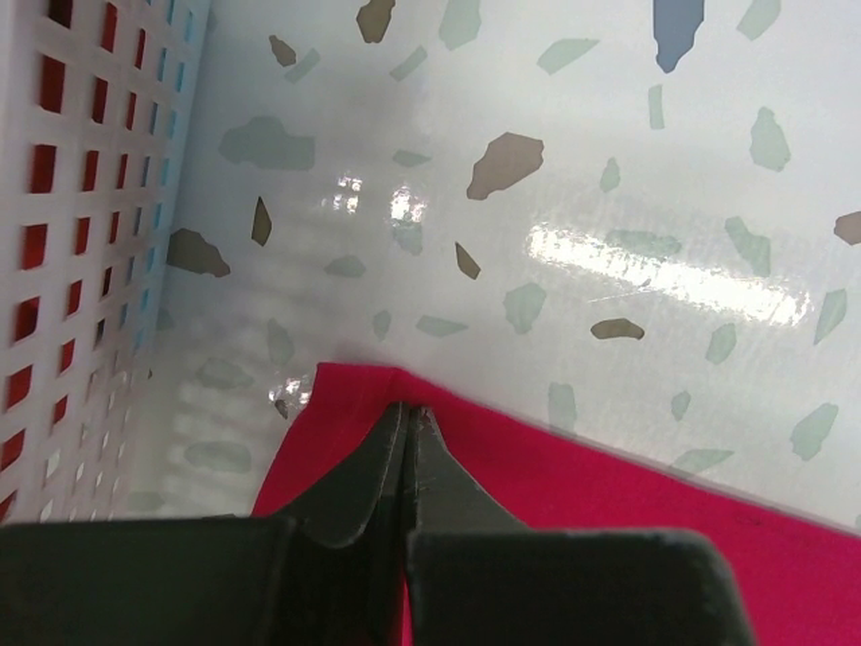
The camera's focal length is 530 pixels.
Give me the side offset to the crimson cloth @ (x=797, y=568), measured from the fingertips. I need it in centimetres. Right 11.3cm.
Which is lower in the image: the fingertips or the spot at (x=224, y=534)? The spot at (x=224, y=534).
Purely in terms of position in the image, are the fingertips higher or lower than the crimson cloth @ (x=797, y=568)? Higher.
